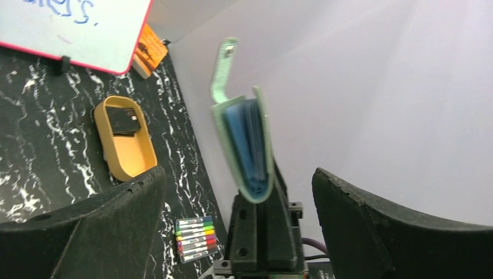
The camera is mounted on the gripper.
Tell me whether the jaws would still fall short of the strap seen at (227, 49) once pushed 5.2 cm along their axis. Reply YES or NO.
YES
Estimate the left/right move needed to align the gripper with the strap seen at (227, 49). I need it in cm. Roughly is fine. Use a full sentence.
Relative to the jaws, the side-to-side position of the strap seen at (227, 49) is 1 cm to the left.
